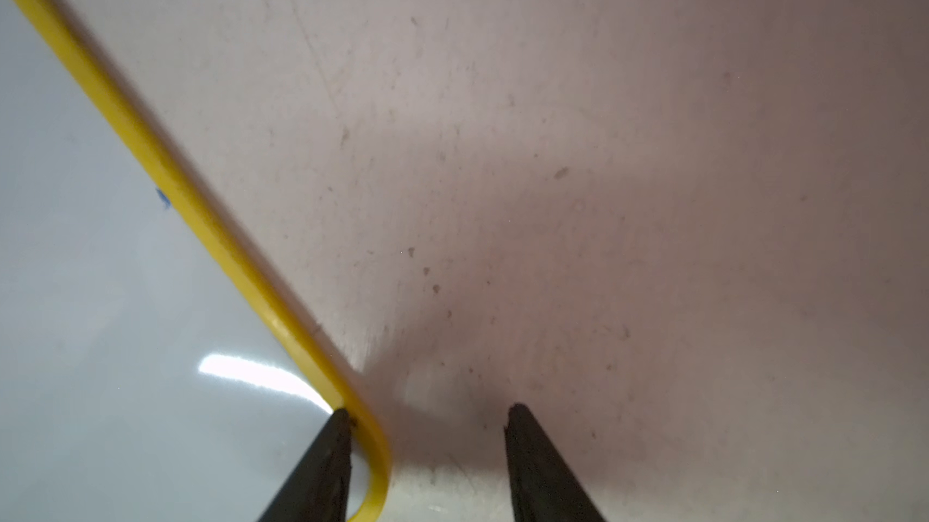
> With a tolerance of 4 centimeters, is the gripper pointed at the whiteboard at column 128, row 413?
no
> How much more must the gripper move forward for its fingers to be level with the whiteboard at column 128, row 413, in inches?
Still 0.3 inches.
